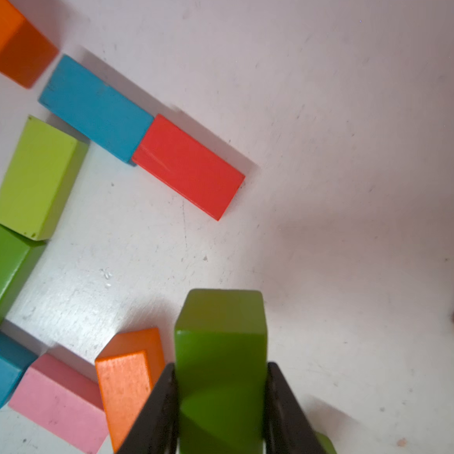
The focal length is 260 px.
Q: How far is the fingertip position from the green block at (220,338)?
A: The green block at (220,338) is 23 mm away.
